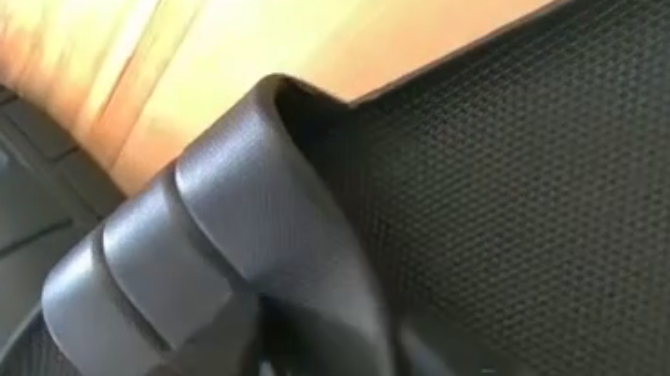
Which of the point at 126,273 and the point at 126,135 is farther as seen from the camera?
the point at 126,135

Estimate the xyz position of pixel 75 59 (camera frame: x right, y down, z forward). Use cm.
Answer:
(-8.1, -4.0, 17.7)

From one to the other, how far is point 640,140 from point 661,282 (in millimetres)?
24

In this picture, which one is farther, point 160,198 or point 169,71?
point 169,71

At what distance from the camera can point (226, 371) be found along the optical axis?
0.227 feet

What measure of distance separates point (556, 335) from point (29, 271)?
0.135 metres

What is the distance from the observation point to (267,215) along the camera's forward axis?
0.302 ft

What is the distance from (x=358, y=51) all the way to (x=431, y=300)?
0.229 feet

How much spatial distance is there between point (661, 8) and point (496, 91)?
2.8cm

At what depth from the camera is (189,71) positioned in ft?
0.550

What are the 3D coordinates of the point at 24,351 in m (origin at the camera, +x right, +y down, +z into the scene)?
(-0.082, 0.043, 0.145)

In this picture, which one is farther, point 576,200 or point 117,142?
point 117,142

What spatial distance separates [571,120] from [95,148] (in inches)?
5.84

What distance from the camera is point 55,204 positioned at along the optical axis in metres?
0.165

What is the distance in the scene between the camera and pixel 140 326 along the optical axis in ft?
0.374

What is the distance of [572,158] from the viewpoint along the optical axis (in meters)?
0.105

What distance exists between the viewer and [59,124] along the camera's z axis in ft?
0.611

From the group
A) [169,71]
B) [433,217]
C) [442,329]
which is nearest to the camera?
[442,329]

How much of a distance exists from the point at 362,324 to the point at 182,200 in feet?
0.122

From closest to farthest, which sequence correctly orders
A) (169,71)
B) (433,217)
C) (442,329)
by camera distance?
1. (442,329)
2. (433,217)
3. (169,71)

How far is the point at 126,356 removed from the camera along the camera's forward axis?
11.9cm

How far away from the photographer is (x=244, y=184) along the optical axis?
92 mm

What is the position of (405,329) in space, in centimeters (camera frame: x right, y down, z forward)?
(1.0, 2.1, 8.9)
